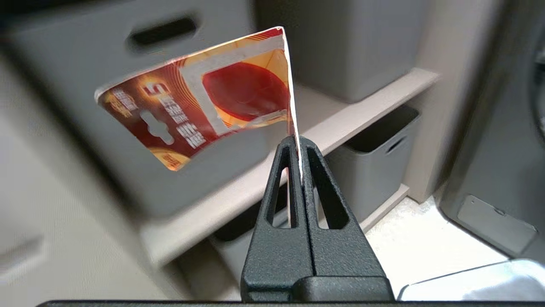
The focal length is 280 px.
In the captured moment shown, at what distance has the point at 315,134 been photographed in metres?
0.561

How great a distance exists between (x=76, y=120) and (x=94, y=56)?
0.249 feet

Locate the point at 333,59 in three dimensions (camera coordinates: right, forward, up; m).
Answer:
(0.130, 0.581, 0.201)

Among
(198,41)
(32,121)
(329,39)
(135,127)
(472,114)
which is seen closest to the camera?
(135,127)

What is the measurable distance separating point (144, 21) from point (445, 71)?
0.660 metres

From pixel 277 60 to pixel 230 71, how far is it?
26mm

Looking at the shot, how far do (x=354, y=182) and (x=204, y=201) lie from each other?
1.394 ft

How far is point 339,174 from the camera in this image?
2.467ft

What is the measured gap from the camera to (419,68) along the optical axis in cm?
69.6

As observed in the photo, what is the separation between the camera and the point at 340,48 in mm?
548

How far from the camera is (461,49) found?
1.980 ft

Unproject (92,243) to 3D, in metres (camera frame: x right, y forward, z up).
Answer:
(-0.196, 0.303, -0.096)

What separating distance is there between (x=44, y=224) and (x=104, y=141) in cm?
10.1

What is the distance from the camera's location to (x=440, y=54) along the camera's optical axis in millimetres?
643

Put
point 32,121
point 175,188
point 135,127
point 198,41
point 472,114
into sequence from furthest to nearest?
1. point 472,114
2. point 175,188
3. point 198,41
4. point 32,121
5. point 135,127

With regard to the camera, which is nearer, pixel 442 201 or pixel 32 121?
pixel 32 121

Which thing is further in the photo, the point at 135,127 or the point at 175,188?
the point at 175,188

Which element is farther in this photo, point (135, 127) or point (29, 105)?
point (29, 105)

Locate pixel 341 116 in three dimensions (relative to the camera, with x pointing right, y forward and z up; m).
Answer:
(0.150, 0.596, 0.084)

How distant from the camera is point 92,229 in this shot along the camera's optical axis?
0.969 ft

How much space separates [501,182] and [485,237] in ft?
0.670

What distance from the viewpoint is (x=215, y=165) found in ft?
1.440

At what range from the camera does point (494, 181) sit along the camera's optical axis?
679 millimetres
